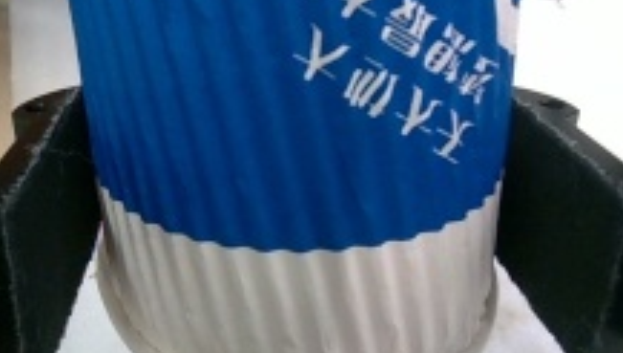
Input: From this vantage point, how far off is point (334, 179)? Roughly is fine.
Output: Somewhere near 8 cm.
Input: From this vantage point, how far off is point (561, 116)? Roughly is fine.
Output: Somewhere near 10 cm.
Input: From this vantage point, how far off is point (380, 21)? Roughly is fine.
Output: Somewhere near 7 cm.
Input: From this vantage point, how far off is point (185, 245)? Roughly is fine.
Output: Somewhere near 8 cm.
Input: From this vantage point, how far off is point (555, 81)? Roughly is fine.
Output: Somewhere near 27 cm.
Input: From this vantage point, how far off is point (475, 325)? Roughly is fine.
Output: Somewhere near 10 cm.
